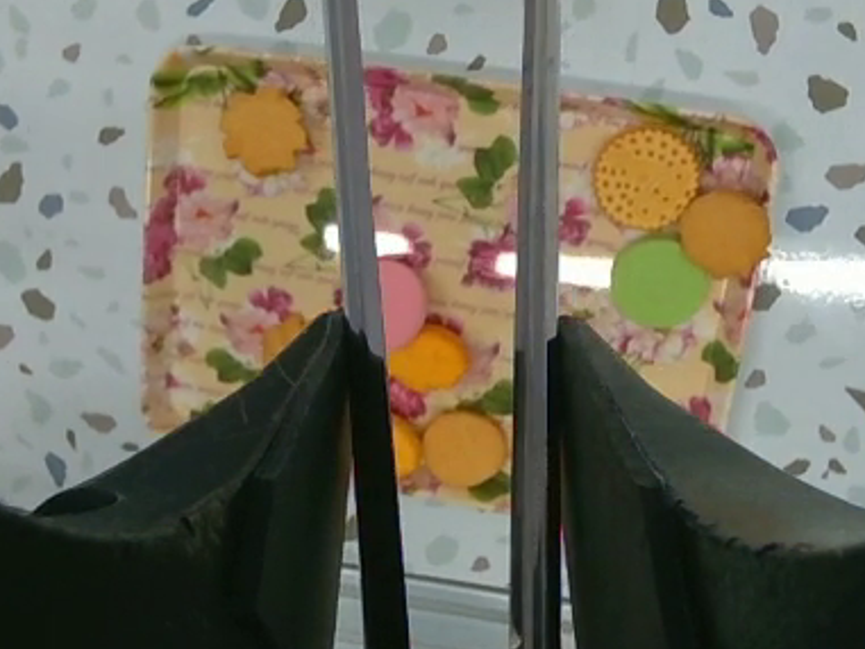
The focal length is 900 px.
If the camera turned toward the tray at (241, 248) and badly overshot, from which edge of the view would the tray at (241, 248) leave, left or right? right
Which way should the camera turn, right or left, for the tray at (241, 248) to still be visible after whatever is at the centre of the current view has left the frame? left
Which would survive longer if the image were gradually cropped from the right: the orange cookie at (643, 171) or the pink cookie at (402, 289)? the pink cookie
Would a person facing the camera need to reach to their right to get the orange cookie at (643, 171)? no
